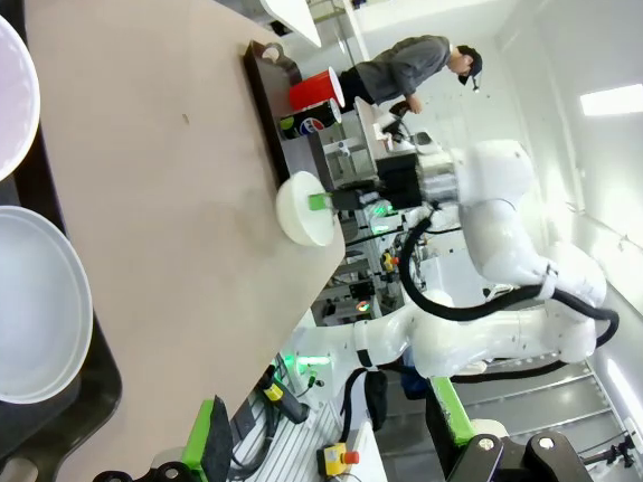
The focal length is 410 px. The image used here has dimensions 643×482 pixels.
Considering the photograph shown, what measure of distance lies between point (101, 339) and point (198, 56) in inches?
18.47

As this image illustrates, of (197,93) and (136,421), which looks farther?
(197,93)

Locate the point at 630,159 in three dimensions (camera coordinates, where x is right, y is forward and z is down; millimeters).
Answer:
(2412, 2470, -640)

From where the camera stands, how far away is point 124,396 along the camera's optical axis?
1.053 ft

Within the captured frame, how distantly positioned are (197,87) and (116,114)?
0.194 m

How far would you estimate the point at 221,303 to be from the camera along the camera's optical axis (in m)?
0.510

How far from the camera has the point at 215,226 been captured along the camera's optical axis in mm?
533

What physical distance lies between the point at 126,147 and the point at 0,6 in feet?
0.685

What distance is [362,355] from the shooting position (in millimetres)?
971

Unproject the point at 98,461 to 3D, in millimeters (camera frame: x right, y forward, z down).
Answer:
(-188, 274, 189)

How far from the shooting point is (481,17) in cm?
349.2

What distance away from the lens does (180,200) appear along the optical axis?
47.1 centimetres

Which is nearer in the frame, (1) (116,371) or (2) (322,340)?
(1) (116,371)

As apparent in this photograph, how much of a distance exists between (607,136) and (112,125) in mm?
3553

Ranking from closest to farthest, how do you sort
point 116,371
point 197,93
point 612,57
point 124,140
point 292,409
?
point 116,371 → point 124,140 → point 197,93 → point 292,409 → point 612,57

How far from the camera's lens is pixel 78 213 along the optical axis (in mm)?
319

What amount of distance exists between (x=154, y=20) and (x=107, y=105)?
186 millimetres

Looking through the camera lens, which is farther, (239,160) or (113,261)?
(239,160)

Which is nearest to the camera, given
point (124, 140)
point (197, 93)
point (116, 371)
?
point (116, 371)

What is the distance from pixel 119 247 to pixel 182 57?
0.320m

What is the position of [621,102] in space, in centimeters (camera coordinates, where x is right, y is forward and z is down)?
(232.0, 239.0, -106.7)

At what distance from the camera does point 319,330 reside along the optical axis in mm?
1038

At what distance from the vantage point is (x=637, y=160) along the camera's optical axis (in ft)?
7.812
